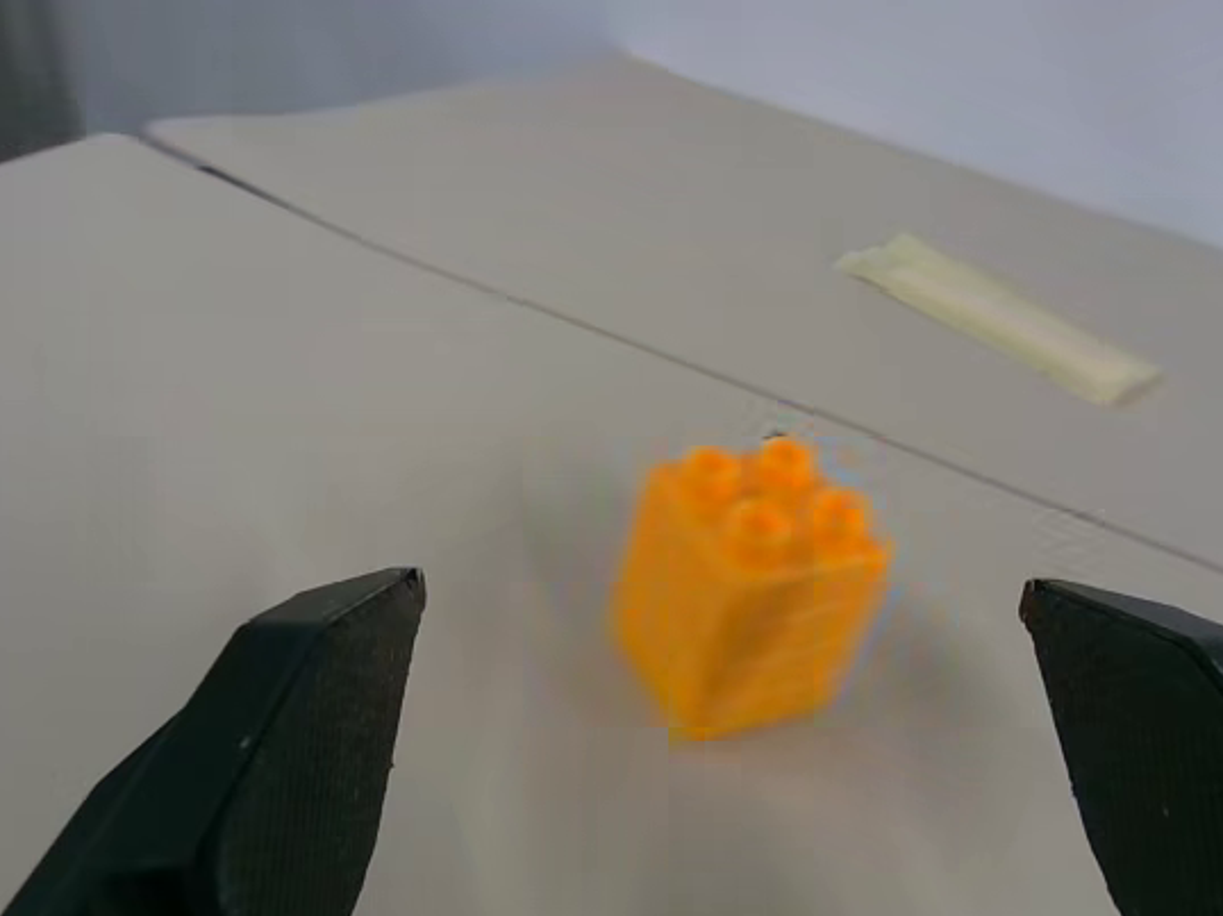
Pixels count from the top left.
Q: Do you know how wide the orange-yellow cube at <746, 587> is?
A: Approximately 51 millimeters.
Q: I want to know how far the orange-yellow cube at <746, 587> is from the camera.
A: 140 millimeters, roughly.
